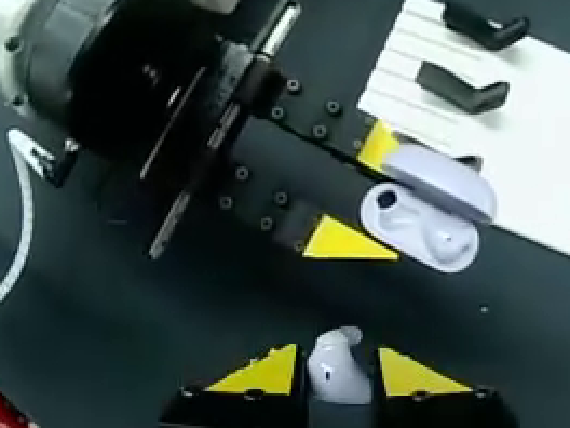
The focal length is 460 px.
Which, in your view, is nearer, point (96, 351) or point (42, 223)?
point (96, 351)

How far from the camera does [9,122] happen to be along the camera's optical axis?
0.447 meters

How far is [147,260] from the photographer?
0.377 metres

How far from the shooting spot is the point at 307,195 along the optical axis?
0.351 meters

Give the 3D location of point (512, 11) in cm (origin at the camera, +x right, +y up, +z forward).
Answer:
(19.5, 17.5, 33.1)

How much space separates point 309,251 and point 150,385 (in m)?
0.254

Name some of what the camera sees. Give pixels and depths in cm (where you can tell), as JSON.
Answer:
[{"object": "open case", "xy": [419, 221], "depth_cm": 17.3}, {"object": "earbud", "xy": [333, 359]}]

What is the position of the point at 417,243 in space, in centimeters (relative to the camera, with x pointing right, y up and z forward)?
(5.1, -1.2, 17.2)

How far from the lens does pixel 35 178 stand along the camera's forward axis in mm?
422

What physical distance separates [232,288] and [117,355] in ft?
0.418

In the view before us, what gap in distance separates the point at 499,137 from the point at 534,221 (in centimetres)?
7.0

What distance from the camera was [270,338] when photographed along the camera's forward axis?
1.125ft

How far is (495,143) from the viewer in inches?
12.36

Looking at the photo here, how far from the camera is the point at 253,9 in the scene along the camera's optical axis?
0.391 meters

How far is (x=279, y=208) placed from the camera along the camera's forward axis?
190 millimetres

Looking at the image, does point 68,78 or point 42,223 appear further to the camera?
point 42,223

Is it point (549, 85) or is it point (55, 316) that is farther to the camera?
point (55, 316)

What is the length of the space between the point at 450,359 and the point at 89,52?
0.301 m
